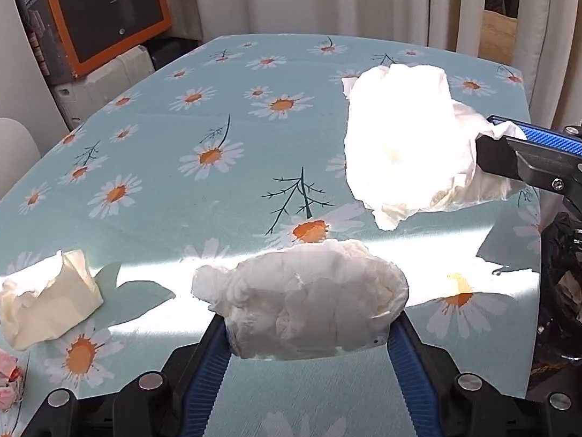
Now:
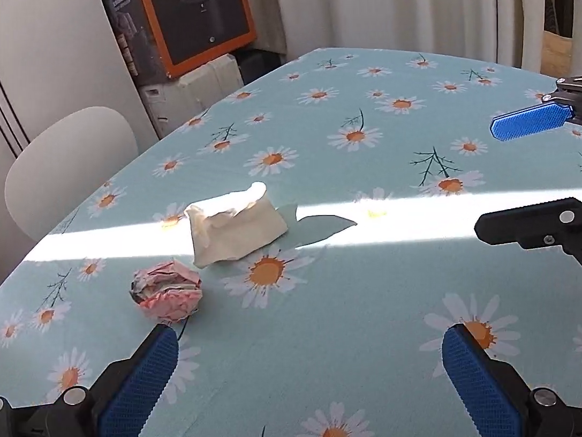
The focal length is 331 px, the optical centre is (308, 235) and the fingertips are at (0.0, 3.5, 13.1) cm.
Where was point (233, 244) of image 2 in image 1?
[48, 323]
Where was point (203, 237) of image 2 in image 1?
[12, 323]
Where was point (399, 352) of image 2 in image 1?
out of view
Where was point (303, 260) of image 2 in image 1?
[113, 346]
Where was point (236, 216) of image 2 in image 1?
[41, 296]
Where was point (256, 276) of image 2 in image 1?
[71, 361]
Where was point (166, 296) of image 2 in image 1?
out of view
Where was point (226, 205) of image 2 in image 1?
[34, 280]
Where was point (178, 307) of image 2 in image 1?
out of view
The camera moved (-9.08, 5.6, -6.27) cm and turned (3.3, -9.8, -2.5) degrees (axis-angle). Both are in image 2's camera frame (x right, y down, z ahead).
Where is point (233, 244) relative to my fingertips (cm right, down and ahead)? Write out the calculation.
Match in image 1: (48, 323)
Lens distortion: too large to triangulate
Depth by eye ~ 25.3 cm
Right of the camera = (x - centre x) * depth / focal length = (233 - 308) * 25.3 / 331 = -5.7 cm
Down from the camera = (y - centre y) * depth / focal length = (244 - 235) * 25.3 / 331 = 0.7 cm
Offset = (right, down, depth) - fingertips = (-5.7, 0.7, 25.3) - (0.0, 3.5, 13.1) = (-5.7, -2.8, 12.2) cm
Between the fingers? no
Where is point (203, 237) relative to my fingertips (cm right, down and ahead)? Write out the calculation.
Match in image 1: (12, 323)
Lens distortion: too large to triangulate
Depth by eye ~ 23.3 cm
Right of the camera ~ -7.6 cm
Down from the camera ~ 0.2 cm
Offset = (right, down, depth) - fingertips = (-7.6, 0.2, 23.3) - (0.0, 3.5, 13.1) = (-7.6, -3.3, 10.2) cm
Between the fingers? no
